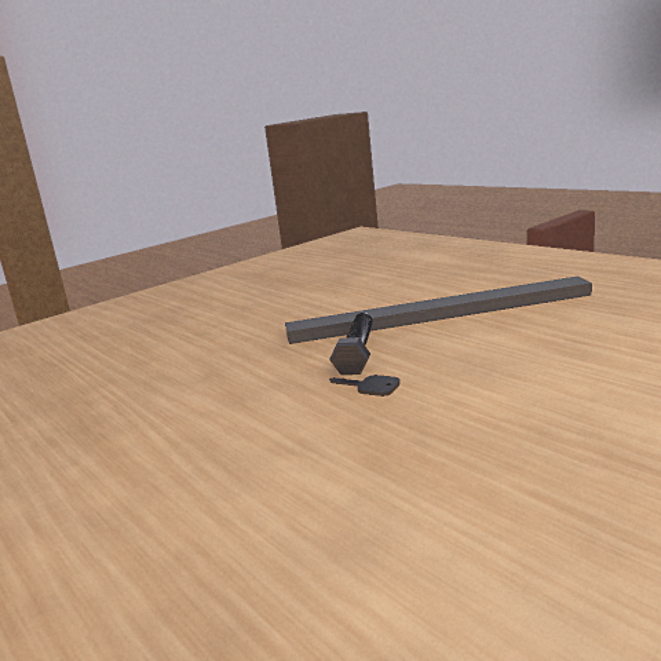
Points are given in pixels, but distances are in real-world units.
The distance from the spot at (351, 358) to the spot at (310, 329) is 9 centimeters.
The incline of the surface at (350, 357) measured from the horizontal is 90°.
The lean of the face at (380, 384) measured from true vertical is 89°.
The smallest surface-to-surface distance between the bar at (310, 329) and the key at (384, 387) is 9 centimeters.
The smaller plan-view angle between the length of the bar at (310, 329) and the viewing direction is 84°.
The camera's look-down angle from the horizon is 20°.
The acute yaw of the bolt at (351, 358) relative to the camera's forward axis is 13°.
